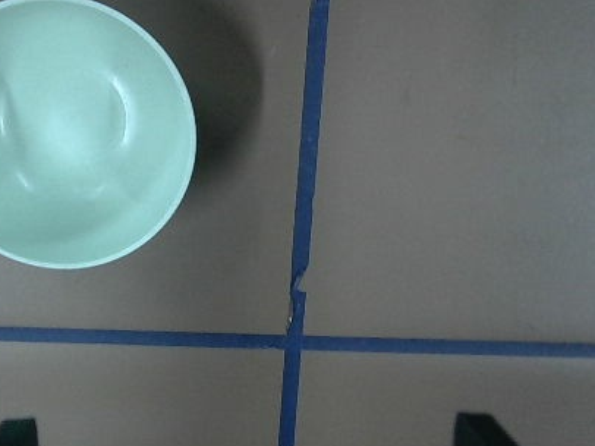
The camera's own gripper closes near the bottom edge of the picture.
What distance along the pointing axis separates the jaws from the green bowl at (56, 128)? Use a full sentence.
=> Ignoring sideways offset, the green bowl is ahead of the fingertips along the gripper's axis by 0.227 metres.
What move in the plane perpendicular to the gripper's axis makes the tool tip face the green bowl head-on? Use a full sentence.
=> To face the green bowl head-on, the hand should translate 0.089 metres to the left and 0.070 metres up.
